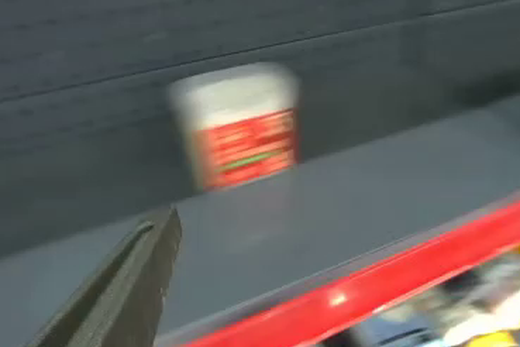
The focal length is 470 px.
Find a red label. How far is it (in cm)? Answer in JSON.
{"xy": [247, 145], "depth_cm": 37.7}
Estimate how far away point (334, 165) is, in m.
0.416
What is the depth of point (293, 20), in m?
0.512
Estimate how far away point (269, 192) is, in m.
0.393
